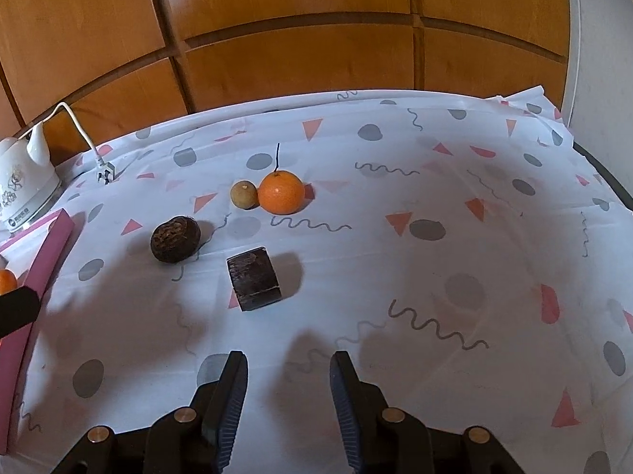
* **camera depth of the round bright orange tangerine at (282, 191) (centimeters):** 23.9
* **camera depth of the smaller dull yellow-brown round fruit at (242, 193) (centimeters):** 25.8
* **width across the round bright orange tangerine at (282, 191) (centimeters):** 4.1
